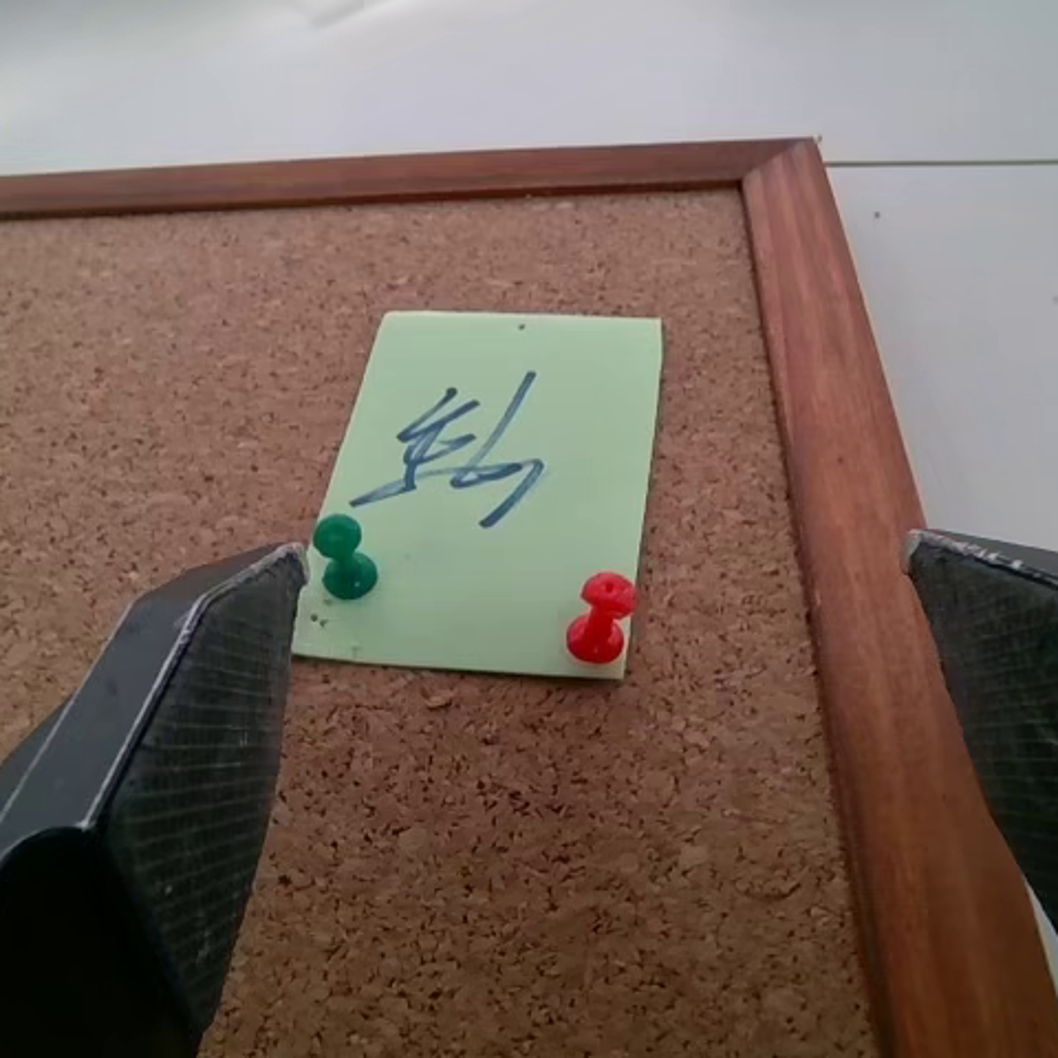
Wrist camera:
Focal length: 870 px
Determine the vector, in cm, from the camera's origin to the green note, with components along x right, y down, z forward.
[-0.1, -0.5, 13.8]
